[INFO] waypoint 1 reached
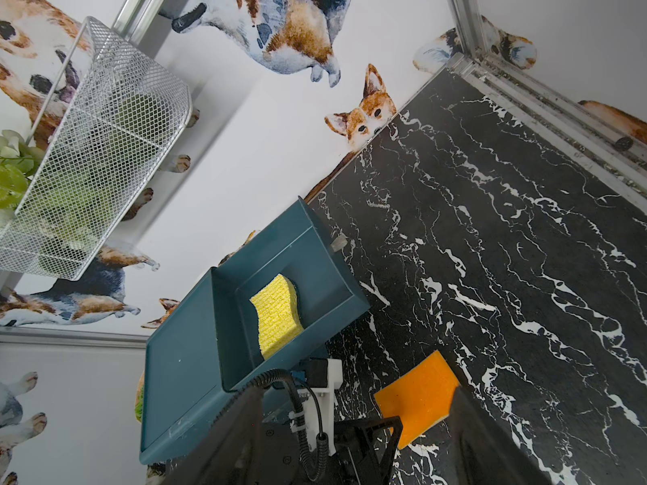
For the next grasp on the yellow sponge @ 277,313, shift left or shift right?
left

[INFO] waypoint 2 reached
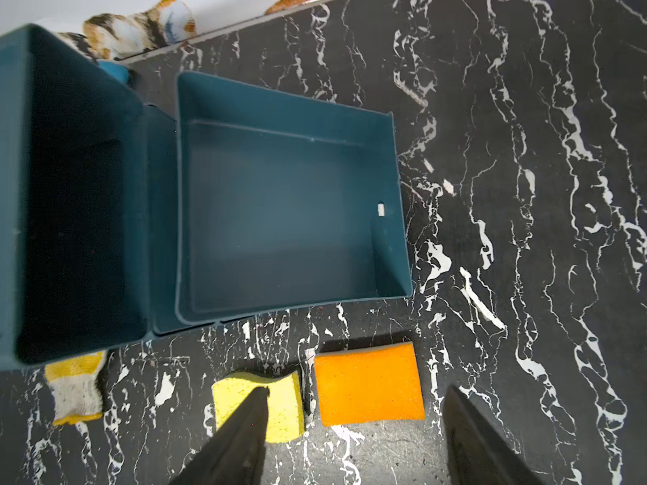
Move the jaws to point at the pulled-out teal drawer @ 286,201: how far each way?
left 0.075 metres; up 0.000 metres

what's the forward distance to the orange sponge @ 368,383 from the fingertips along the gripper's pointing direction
0.141 metres

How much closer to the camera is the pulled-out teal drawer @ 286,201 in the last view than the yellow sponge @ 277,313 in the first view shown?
0.109 metres

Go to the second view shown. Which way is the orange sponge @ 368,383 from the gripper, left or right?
right

